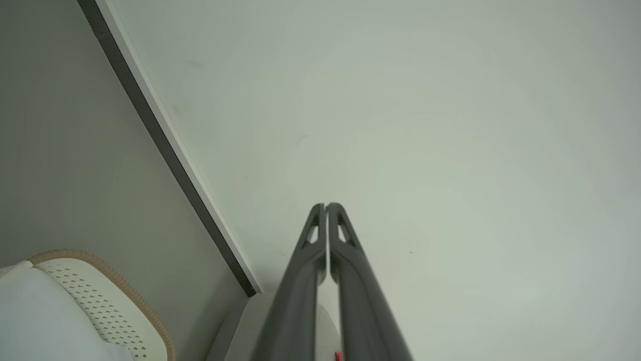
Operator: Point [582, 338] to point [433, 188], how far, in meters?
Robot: 0.909 m
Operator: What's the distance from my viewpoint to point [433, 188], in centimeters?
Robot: 60.6 cm
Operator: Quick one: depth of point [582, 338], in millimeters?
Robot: 833 mm
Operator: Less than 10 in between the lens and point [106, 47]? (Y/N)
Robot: N
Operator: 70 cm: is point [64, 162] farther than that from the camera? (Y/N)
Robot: N
